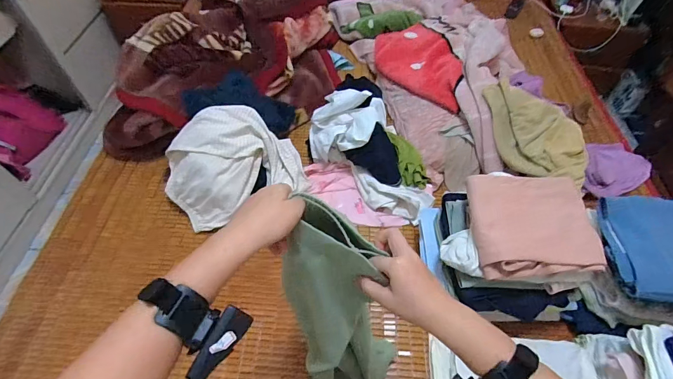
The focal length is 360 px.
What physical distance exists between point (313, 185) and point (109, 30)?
1.666 metres

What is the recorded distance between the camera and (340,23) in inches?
62.81

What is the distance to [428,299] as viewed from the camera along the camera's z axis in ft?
1.313

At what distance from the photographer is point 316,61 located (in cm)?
137.3

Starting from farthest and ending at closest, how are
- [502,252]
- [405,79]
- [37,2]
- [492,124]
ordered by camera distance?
[37,2] → [405,79] → [492,124] → [502,252]

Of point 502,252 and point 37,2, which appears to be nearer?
point 502,252

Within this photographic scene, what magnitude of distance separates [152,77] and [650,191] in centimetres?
159.7

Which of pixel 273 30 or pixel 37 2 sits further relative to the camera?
pixel 37 2

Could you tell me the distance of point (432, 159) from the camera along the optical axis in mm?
1151

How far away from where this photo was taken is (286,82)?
4.143 feet

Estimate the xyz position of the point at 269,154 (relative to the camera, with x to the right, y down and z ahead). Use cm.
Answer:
(-18.6, -9.8, 98.8)

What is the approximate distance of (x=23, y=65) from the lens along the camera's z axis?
1.644 metres

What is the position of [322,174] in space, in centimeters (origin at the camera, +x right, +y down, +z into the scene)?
(-4.5, -4.7, 111.4)

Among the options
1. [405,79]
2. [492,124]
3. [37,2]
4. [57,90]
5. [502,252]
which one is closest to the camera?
[502,252]

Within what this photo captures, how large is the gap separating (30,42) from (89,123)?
43.8 cm

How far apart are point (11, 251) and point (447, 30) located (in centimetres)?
195.8

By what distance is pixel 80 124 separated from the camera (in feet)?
6.209

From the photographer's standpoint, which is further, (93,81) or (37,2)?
(93,81)

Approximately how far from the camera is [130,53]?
1195 millimetres

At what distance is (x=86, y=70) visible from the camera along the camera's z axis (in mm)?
1869

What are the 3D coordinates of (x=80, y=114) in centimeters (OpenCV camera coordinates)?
(-135.9, -40.0, 189.5)

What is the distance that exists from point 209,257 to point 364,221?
75.2 cm

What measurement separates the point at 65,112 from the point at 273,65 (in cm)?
134.2
